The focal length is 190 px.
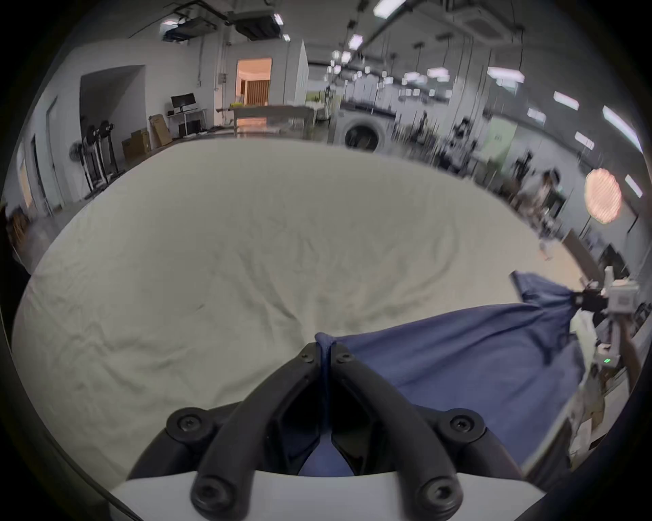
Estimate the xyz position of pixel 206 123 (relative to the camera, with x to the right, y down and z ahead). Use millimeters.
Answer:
(-3610, -4163, 4073)

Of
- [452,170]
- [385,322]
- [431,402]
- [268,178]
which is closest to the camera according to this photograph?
[431,402]

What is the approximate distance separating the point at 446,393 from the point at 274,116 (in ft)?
6.627

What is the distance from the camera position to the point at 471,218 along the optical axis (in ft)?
1.563

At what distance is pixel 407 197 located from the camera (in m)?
0.460

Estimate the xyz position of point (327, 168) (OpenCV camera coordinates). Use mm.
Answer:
(3, -269, 515)

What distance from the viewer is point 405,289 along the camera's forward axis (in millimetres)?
241

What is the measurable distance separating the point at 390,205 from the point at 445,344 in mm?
335

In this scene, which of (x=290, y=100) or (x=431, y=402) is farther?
(x=290, y=100)

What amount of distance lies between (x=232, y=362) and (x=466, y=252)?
0.433 metres

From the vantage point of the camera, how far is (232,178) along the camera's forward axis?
0.395m

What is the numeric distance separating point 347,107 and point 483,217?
1.639 metres

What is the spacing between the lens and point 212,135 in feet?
12.117

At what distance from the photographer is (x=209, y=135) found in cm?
367.5

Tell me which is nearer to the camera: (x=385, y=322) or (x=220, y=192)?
(x=385, y=322)

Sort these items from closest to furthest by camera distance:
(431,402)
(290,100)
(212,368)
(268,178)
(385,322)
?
(431,402)
(212,368)
(385,322)
(268,178)
(290,100)

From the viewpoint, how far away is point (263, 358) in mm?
155

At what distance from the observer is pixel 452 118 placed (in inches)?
176.16

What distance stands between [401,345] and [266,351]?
0.119 meters

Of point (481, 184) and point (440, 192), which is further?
point (481, 184)

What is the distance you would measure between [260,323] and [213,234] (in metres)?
0.162

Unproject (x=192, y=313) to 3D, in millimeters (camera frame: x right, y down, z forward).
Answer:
(-143, 56, 167)

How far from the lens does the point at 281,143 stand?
0.687 metres
